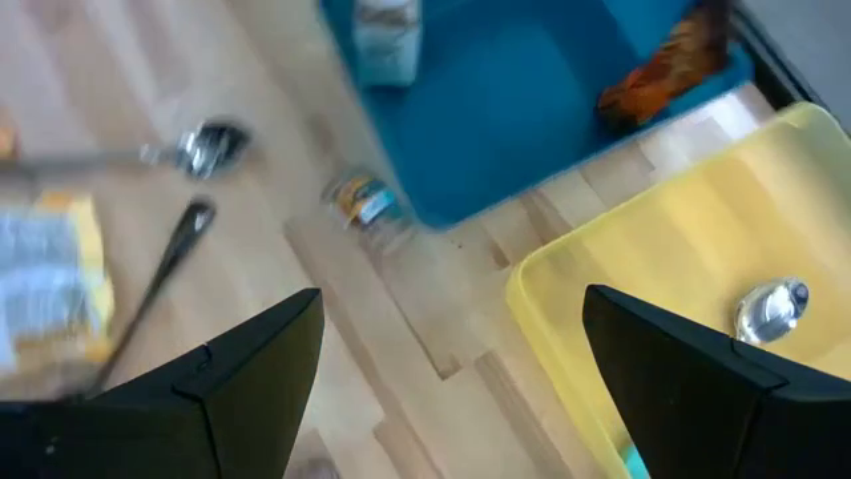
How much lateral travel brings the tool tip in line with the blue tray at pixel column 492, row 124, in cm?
4.4 cm right, roughly.

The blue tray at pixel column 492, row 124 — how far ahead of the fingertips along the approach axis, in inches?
10.1 in.

